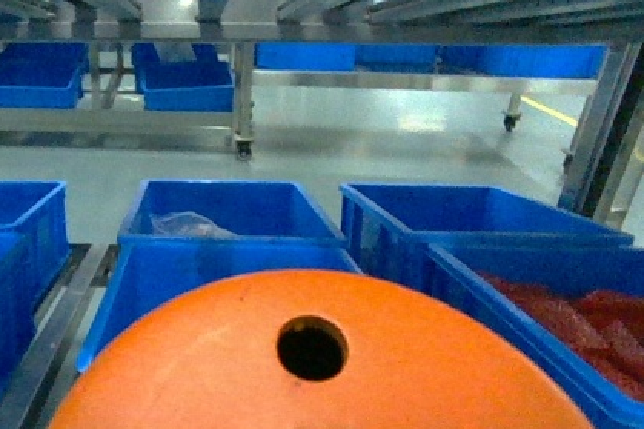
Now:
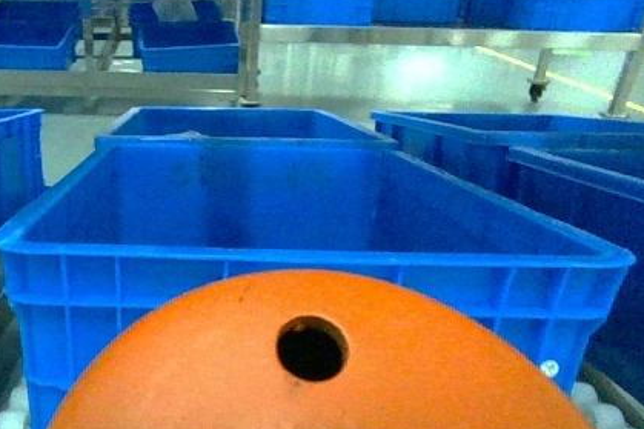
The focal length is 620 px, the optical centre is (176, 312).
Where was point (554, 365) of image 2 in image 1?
out of view
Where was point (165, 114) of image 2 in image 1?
[168, 187]
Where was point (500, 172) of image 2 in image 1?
[423, 264]
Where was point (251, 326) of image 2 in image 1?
moved
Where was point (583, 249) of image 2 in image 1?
hidden
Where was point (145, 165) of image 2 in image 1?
[156, 259]
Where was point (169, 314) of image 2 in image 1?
on the gripper
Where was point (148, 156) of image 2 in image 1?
[158, 252]
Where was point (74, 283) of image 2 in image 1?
hidden
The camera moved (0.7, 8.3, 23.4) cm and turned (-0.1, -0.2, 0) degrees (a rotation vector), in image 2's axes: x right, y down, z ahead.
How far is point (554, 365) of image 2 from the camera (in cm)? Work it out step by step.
Same point in image 1: out of view, so can't triangulate
Depth ≈ 32.8 cm
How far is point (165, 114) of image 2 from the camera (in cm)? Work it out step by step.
Same point in image 1: (168, 187)
Lens distortion: small
Corrected for the turn = (168, 187) rotated by (0.1, 0.2, 0) degrees = (170, 186)
Parallax in y = 186 − 114 = 72 px
Pixels from centre = 186 − 312 = -126 px
Depth = (focal length × move down − pixels from centre × move ahead) / parallax = (620 × 8.3 − (-126) × 23.4) / 72 = (5146 − (-2948.4)) / 72 = 8094.4 / 72 = 112.4 cm
